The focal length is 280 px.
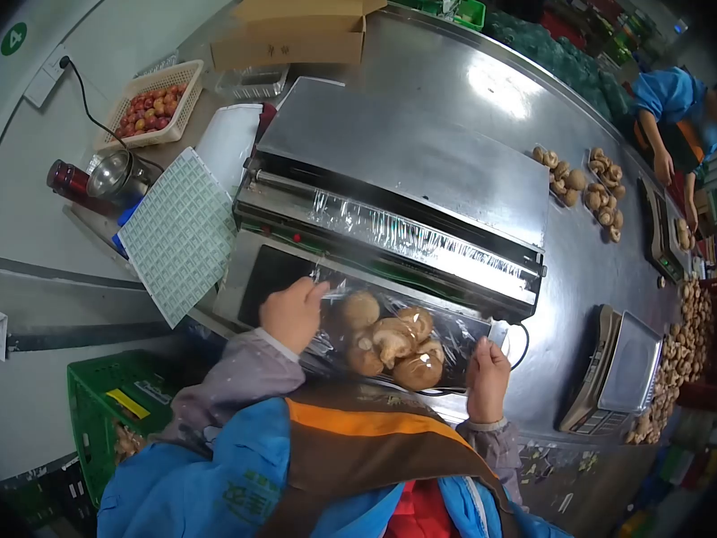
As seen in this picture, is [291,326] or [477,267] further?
[477,267]

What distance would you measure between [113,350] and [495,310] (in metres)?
0.968

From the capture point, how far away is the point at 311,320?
1.119 ft

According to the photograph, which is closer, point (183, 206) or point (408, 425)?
point (408, 425)

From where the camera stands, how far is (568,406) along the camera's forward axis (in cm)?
47.4

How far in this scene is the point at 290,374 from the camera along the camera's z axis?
0.290 meters

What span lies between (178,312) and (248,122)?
423 mm

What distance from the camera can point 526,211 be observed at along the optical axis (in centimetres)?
39.2

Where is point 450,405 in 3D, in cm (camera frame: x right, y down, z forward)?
(19.1, 28.3, 49.6)

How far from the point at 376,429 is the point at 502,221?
34.3 cm

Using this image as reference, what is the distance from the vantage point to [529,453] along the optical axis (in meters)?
1.223

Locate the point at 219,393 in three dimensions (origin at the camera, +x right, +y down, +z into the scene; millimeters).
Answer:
(-151, 138, 252)

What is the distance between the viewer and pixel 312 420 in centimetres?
22.6

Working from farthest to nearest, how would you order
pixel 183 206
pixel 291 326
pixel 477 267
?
pixel 183 206
pixel 477 267
pixel 291 326

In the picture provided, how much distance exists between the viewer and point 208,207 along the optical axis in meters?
0.481

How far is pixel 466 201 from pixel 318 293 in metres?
0.254

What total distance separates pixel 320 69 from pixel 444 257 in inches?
23.71

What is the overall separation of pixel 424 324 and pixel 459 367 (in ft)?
0.328

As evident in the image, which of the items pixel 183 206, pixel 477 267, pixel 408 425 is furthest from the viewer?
pixel 183 206

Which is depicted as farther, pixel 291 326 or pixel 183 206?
pixel 183 206

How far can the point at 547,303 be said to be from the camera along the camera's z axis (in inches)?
21.04

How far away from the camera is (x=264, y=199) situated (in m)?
0.367

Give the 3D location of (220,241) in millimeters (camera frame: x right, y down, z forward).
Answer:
(-268, -53, 485)
